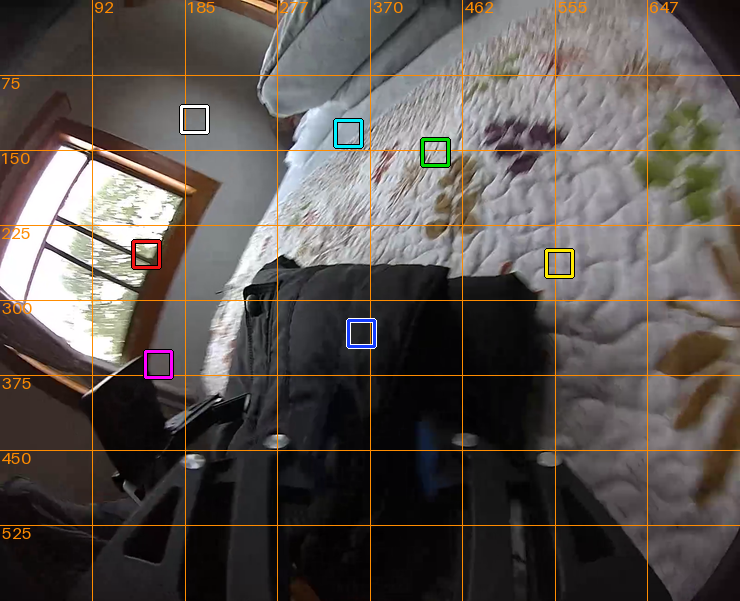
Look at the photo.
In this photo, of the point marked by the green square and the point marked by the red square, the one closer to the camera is the point marked by the green square.
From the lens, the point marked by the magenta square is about 132 centimetres away.
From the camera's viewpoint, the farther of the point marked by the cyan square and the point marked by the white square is the point marked by the white square.
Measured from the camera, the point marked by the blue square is 12 centimetres away.
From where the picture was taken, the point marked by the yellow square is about 13 centimetres away.
